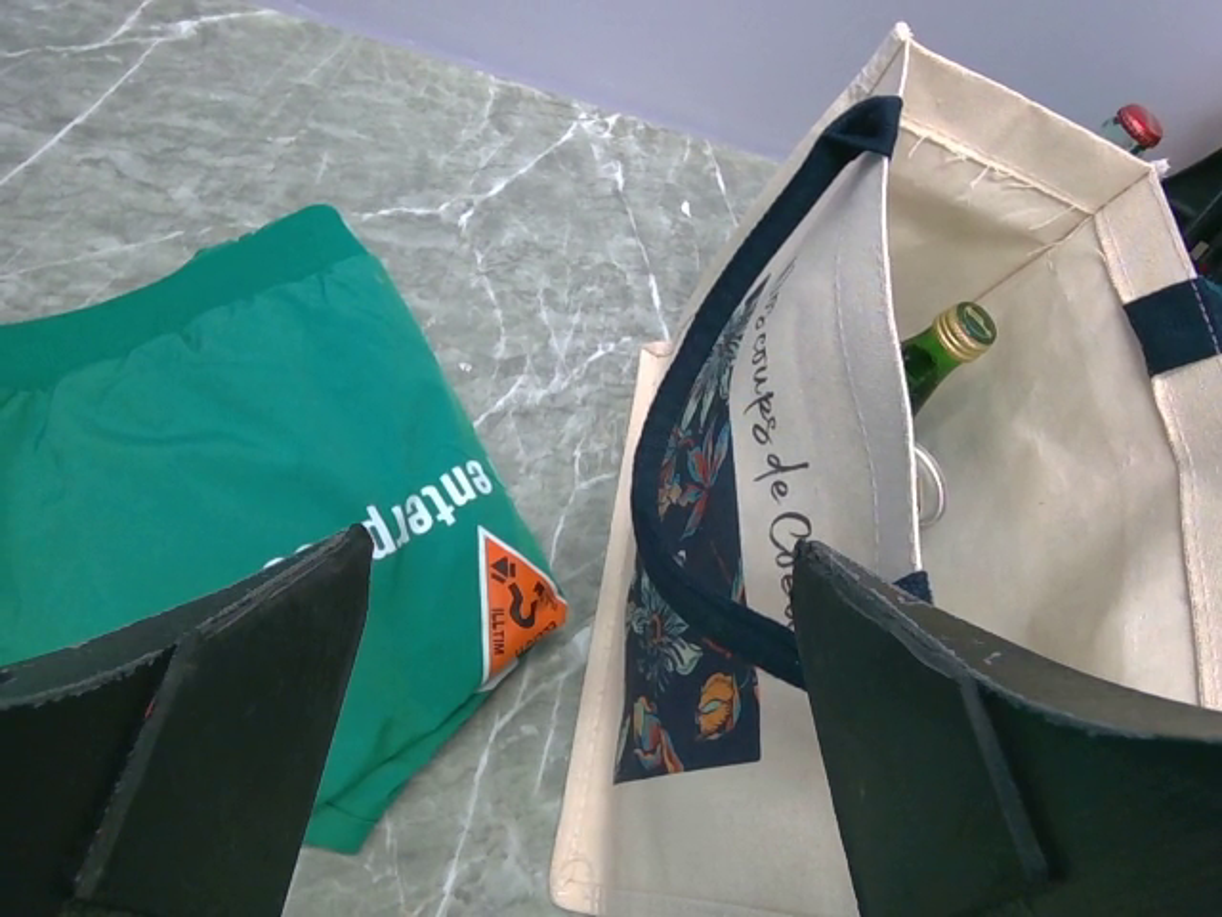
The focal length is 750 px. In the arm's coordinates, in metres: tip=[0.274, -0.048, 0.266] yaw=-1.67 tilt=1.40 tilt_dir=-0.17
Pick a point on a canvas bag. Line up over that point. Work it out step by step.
Canvas bag: pixel (1072, 440)
Going straight down, the gripper lands at: (401, 726)
Offset right in the picture ≈ 0.263 m
Offset up in the picture ≈ 0.124 m
Picture right, in the arm's axes = (cos(yaw), sin(yaw)) = (cos(-1.67), sin(-1.67)) = (-0.099, -0.995)
Picture up, in the arm's axes = (-sin(yaw), cos(yaw)) = (0.995, -0.099)
Move = offset right · picture right + offset up · picture up = 0.263 · (-0.099, -0.995) + 0.124 · (0.995, -0.099) = (0.097, -0.274) m
Target = tip + move = (0.274, -0.048) + (0.097, -0.274) = (0.371, -0.322) m
Distance to move = √(0.097² + (-0.274)²) = 0.291 m
Lined up before moving (within 0.02 m)? 0.291 ≥ 0.02, so no
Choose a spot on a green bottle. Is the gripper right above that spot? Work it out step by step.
Green bottle: pixel (961, 333)
Going straight down, the gripper lands at: (401, 726)
Offset right in the picture ≈ 0.217 m
Offset up in the picture ≈ 0.177 m
Picture right, in the arm's axes = (cos(yaw), sin(yaw)) = (cos(-1.67), sin(-1.67)) = (-0.099, -0.995)
Picture up, in the arm's axes = (-sin(yaw), cos(yaw)) = (0.995, -0.099)
Move = offset right · picture right + offset up · picture up = 0.217 · (-0.099, -0.995) + 0.177 · (0.995, -0.099) = (0.155, -0.233) m
Target = tip + move = (0.274, -0.048) + (0.155, -0.233) = (0.429, -0.281) m
Distance to move = √(0.155² + (-0.233)²) = 0.280 m
Lined up (within 0.02 m)? 0.280 ≥ 0.02, so no
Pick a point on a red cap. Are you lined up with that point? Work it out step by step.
Red cap: pixel (1135, 119)
Going straight down, the gripper lands at: (401, 726)
Offset right in the picture ≈ 0.321 m
Offset up in the picture ≈ 0.315 m
Picture right, in the arm's axes = (cos(yaw), sin(yaw)) = (cos(-1.67), sin(-1.67)) = (-0.099, -0.995)
Picture up, in the arm's axes = (-sin(yaw), cos(yaw)) = (0.995, -0.099)
Move = offset right · picture right + offset up · picture up = 0.321 · (-0.099, -0.995) + 0.315 · (0.995, -0.099) = (0.282, -0.351) m
Target = tip + move = (0.274, -0.048) + (0.282, -0.351) = (0.556, -0.399) m
Distance to move = √(0.282² + (-0.351)²) = 0.450 m
Lined up (within 0.02 m)? 0.450 ≥ 0.02, so no
